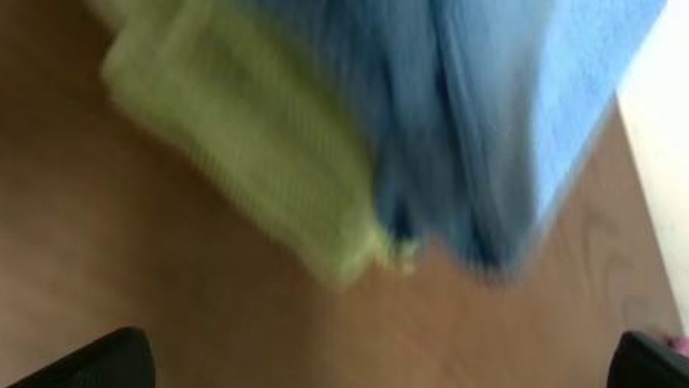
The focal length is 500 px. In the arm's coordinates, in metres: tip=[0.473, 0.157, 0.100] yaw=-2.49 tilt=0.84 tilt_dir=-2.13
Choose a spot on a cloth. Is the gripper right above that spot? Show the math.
Cloth: pixel (210, 75)
Where the gripper would land: (141, 232)
Gap right in the image: about 0.007 m
Gap up in the image: about 0.052 m
Image right, in the arm's axes = (cos(yaw), sin(yaw)) = (cos(-2.49), sin(-2.49)) = (-0.795, -0.606)
Image up, in the arm's axes = (-sin(yaw), cos(yaw)) = (0.606, -0.795)
Move = gap right * image right + gap up * image up = 0.007 * (-0.795, -0.606) + 0.052 * (0.606, -0.795) = (0.026, -0.046) m
Goal = tip + move = (0.473, 0.157) + (0.026, -0.046) = (0.499, 0.111) m
Length of the move = sqrt(0.026^2 + (-0.046)^2) = 0.053 m
Lined up (within 0.02 m)? 0.053 >= 0.02, so no
